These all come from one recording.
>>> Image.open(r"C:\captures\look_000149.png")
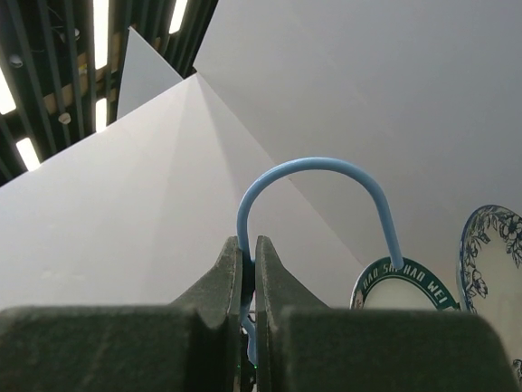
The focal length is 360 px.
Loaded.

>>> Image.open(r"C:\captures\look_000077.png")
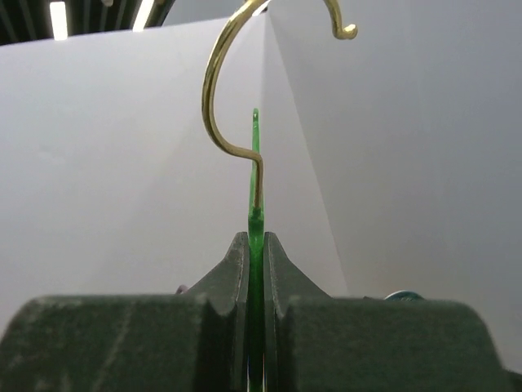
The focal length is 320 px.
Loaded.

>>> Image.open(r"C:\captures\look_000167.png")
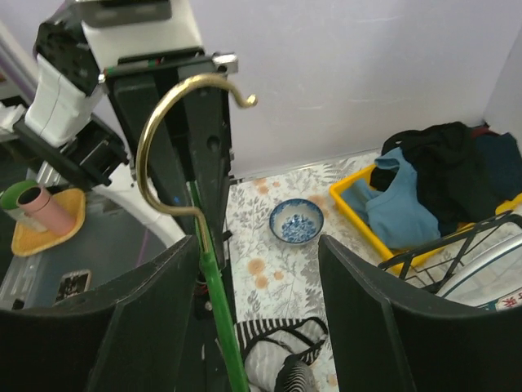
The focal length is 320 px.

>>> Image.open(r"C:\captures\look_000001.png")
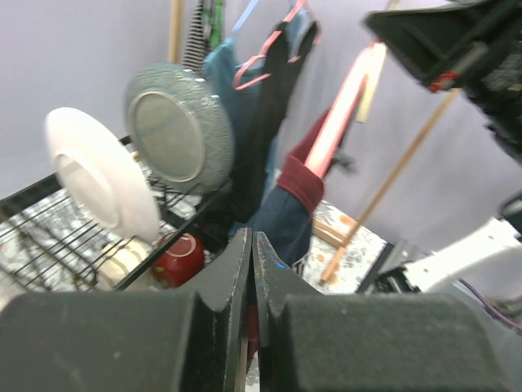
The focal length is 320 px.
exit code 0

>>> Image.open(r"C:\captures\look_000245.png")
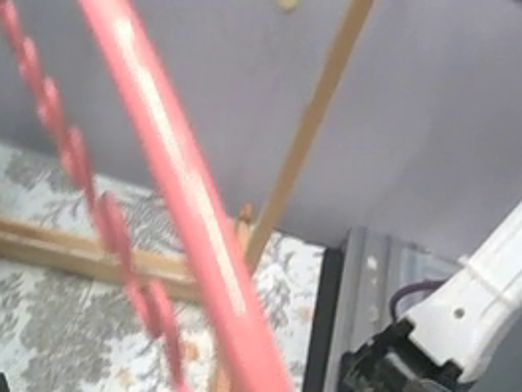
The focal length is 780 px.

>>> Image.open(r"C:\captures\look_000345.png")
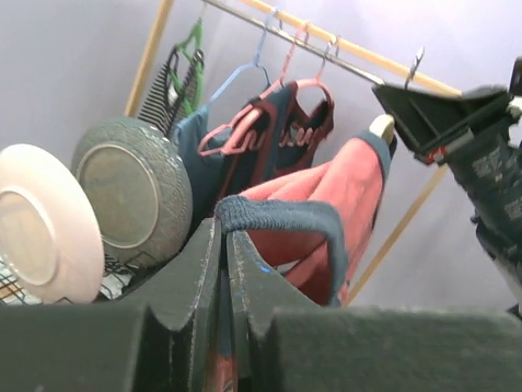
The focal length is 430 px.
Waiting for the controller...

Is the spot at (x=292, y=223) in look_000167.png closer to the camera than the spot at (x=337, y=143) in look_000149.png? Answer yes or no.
Yes

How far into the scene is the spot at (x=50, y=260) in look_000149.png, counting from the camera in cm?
80.8

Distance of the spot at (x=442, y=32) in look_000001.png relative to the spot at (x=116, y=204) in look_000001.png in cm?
37.8

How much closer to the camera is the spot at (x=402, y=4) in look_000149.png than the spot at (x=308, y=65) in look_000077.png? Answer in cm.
26.0

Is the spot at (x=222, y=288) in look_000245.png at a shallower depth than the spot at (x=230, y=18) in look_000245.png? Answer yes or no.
Yes

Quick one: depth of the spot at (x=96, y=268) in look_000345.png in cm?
43.1

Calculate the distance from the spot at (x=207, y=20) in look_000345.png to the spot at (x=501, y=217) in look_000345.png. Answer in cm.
81.5

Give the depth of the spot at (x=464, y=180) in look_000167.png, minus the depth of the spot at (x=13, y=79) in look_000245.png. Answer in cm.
-22.0

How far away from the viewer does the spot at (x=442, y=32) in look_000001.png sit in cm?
28.3

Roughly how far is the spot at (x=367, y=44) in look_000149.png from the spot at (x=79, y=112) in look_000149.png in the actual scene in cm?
312.4

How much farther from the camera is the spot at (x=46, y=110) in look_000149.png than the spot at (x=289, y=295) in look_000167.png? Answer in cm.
213.8

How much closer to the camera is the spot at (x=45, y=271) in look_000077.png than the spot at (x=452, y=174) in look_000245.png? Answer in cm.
15.5

